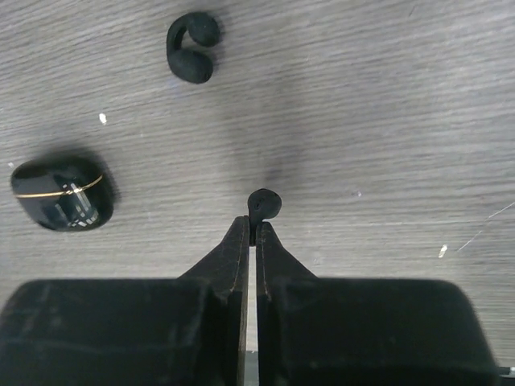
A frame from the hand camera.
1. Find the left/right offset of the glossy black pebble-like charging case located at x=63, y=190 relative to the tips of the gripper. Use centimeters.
It's 9.7 centimeters left.
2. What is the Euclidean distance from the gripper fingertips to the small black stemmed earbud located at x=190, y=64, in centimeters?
Around 7.7 centimeters to the small black stemmed earbud located at x=190, y=64.
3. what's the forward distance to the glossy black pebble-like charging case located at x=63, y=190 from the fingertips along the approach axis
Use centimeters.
It's 2.1 centimeters.
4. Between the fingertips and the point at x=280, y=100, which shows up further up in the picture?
The point at x=280, y=100 is further up in the picture.
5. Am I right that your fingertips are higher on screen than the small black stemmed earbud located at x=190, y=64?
No.
